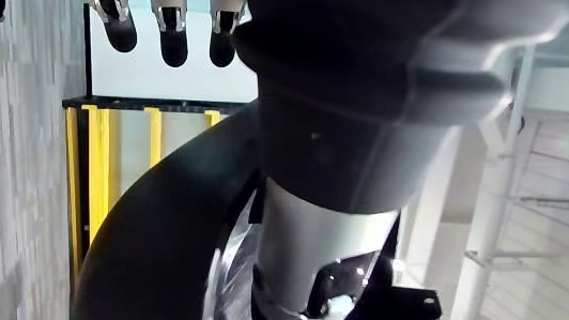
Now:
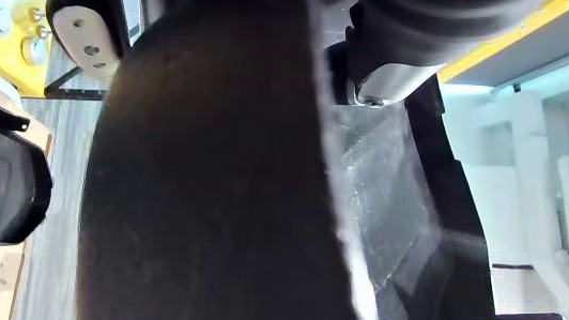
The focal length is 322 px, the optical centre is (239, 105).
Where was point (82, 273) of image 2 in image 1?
on the gripper
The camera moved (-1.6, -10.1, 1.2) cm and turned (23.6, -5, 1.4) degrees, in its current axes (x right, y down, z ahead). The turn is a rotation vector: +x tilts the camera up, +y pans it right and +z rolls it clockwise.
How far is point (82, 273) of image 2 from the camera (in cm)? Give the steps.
Same point in image 1: it moves with the camera, so can't triangulate
Depth ≈ 7.0 cm
